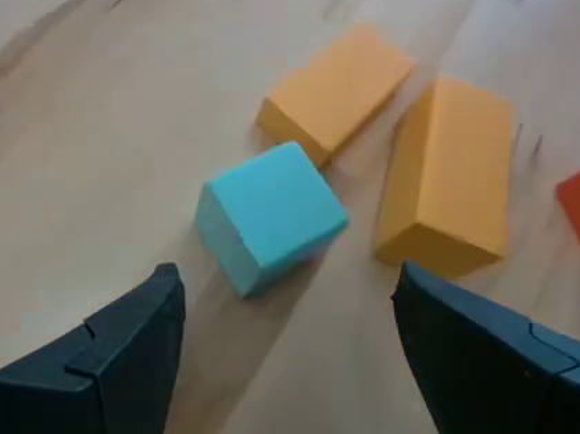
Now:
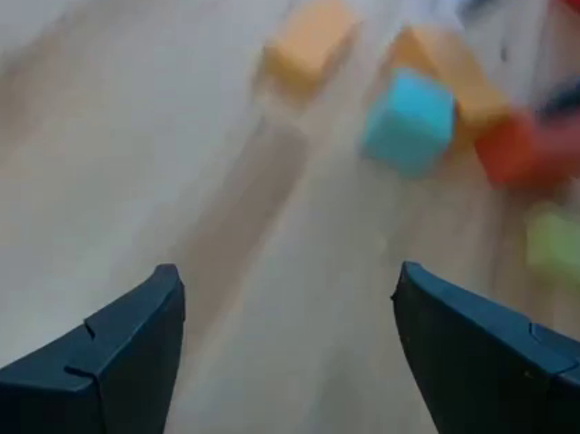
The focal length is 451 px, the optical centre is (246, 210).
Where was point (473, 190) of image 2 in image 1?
[559, 258]
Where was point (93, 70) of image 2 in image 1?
[75, 91]
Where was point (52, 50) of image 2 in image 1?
[25, 64]
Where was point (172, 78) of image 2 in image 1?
[176, 102]
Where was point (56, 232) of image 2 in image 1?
[5, 317]
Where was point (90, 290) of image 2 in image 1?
hidden
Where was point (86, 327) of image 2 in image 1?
on the gripper
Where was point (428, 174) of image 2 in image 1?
hidden
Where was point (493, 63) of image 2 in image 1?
out of view
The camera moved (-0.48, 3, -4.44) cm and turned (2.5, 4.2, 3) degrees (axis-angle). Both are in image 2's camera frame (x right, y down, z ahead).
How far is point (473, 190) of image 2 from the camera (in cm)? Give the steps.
Same point in image 1: (559, 258)
Lens distortion: small
Corrected for the turn = (559, 258) rotated by (-2.5, -4.2, -3) degrees = (516, 260)
Shift in y = 260 − 190 = 70 px
Pixels from centre = 260 − 210 = 50 px
Depth = (focal length × move down − pixels from centre × move ahead) / shift = (451 × 3 − 50 × (-4.44)) / 70 = (1353 − (-222)) / 70 = 1575 / 70 = 22.5 cm
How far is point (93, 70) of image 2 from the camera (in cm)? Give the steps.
Same point in image 1: (75, 91)
Lens distortion: small
Corrected for the turn = (75, 91) rotated by (-2.5, -4.2, -3) degrees = (32, 119)
Shift in x = 32 − 93 = -61 px
Pixels from centre = 32 − 246 = -214 px
Depth = (focal length × move right − pixels from centre × move ahead) / shift = (451 × (-0.48) − (-214) × (-4.44)) / (-61) = (-216.48 − 950.16) / (-61) = -1166.64 / (-61) = 19.1 cm
